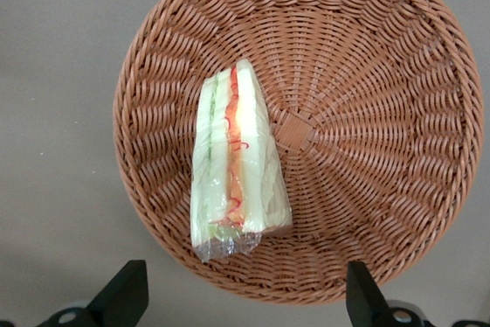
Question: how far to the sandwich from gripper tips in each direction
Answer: Looks like 15 millimetres to the left, 36 millimetres up and 68 millimetres forward.

